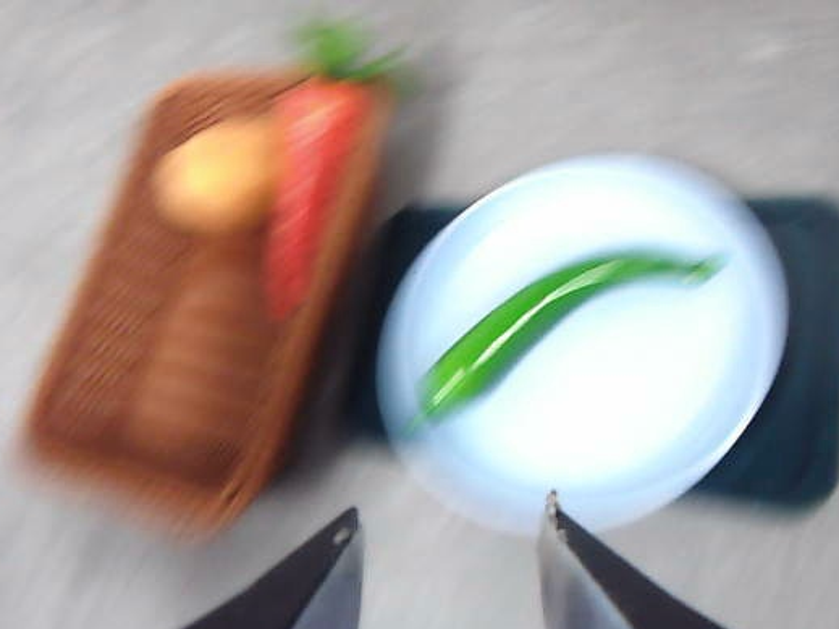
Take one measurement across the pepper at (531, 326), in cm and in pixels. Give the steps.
Physical size: about 14.7 cm
Endpoints: (419, 385), (670, 254)
Size in the image = sqrt((670 - 419)^2 + (385 - 254)^2) = 283 px
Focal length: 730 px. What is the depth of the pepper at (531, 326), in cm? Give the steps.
Distance = focal length * physical size / size in the image = 730 * 14.7 / 283 = 37.9 cm
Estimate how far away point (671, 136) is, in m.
0.404
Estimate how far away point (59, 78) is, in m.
0.657
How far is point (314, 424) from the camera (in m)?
0.443
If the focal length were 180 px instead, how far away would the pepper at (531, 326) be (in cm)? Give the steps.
Distance = focal length * physical size / size in the image = 180 * 14.7 / 283 = 9.3 cm
